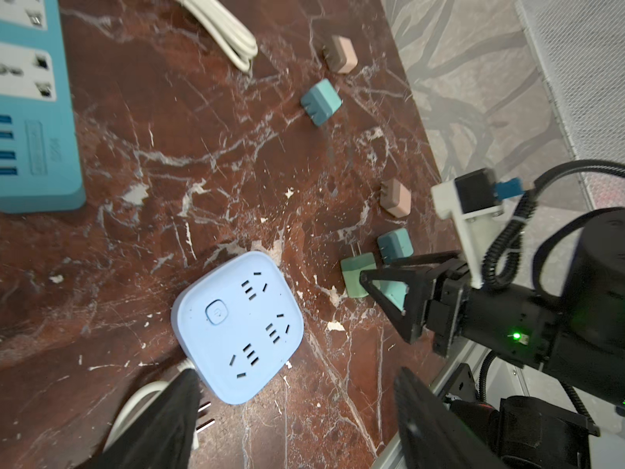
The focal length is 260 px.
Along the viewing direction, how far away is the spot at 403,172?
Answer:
Looks like 49.0 centimeters.
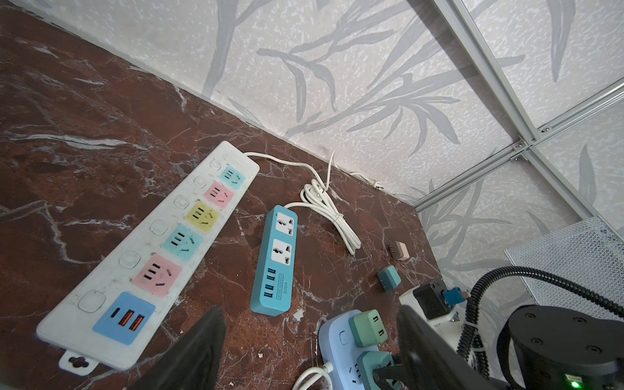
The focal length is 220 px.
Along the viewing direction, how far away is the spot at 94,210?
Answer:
Looks like 25.8 centimeters.
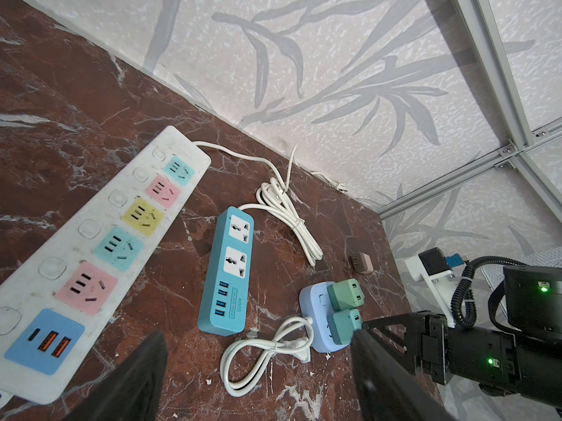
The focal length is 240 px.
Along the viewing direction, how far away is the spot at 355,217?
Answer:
Looks like 72.0 centimeters.
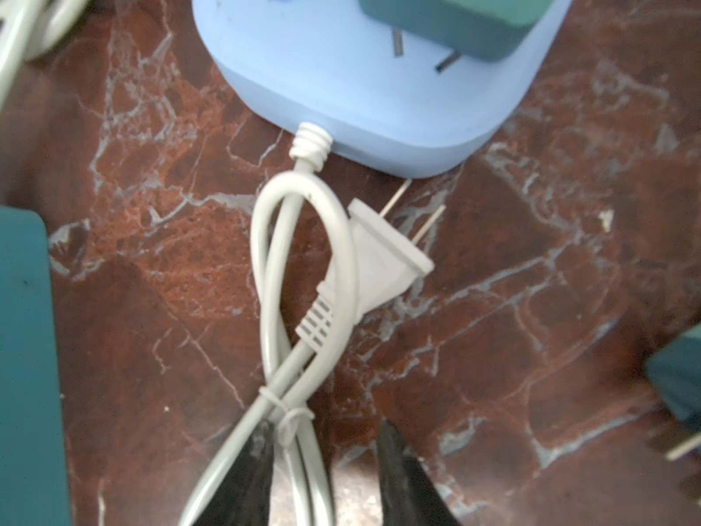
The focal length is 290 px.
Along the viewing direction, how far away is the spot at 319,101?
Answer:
Looks like 8.2 centimeters.
